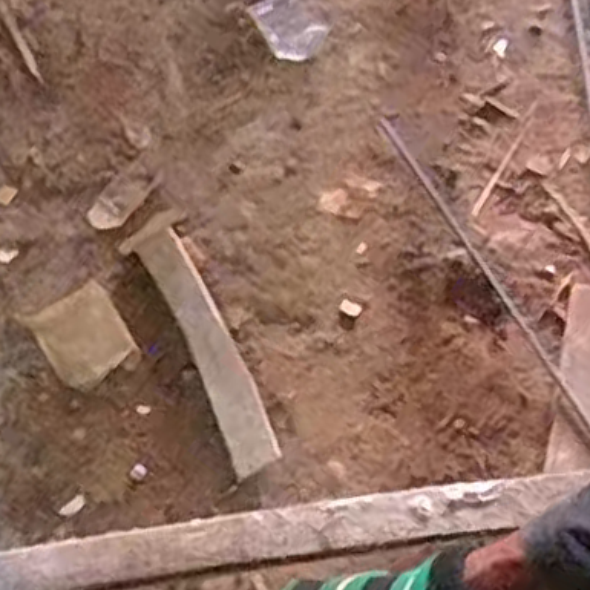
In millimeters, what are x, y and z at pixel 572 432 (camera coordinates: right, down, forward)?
(375, 188, 1351)

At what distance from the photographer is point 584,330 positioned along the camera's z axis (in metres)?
1.393

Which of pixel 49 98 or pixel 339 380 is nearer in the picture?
pixel 339 380

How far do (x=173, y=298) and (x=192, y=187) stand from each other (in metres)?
0.174

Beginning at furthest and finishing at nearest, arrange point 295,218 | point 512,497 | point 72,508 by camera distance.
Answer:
point 295,218
point 72,508
point 512,497

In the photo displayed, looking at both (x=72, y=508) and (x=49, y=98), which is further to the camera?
(x=49, y=98)

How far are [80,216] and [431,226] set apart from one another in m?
0.511

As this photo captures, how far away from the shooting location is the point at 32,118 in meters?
1.500

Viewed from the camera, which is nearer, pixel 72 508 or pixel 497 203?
pixel 72 508

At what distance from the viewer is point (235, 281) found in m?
1.422

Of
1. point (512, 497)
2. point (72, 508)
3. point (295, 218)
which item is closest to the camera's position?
point (512, 497)

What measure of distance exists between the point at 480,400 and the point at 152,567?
85.2 cm

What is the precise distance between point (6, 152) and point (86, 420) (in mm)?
430

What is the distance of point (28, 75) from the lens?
151.6cm

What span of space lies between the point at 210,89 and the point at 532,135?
483mm

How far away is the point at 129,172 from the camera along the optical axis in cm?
148.2

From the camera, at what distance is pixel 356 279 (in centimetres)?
142.9

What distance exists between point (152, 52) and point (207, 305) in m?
0.424

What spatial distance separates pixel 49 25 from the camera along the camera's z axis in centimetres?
154.8

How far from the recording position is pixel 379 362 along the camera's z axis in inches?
54.29

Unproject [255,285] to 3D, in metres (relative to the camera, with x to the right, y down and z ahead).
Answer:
(-0.058, -0.012, 1.423)

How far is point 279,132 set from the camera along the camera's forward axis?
1.498 metres

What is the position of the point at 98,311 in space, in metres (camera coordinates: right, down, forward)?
(-0.280, 0.025, 1.405)
